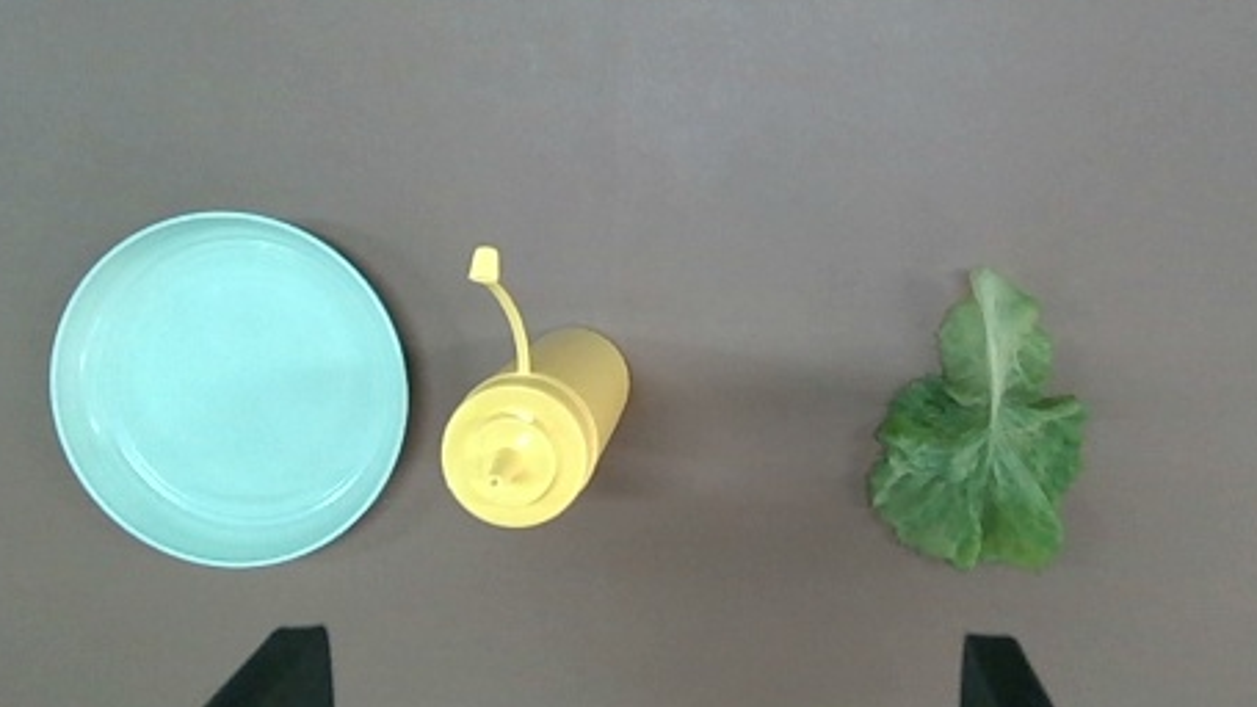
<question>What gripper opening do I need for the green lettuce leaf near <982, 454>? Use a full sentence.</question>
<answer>The estimated width of the green lettuce leaf near <982, 454> is 10.9 centimeters.</answer>
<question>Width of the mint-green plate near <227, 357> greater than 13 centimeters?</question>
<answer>yes</answer>
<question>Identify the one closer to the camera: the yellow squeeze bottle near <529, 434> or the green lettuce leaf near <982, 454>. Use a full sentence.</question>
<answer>Of the yellow squeeze bottle near <529, 434> and the green lettuce leaf near <982, 454>, the camera is closer to the yellow squeeze bottle.</answer>
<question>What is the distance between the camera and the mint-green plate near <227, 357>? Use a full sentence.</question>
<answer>The z-distance from the camera to the mint-green plate near <227, 357> is 59.9 centimeters.</answer>
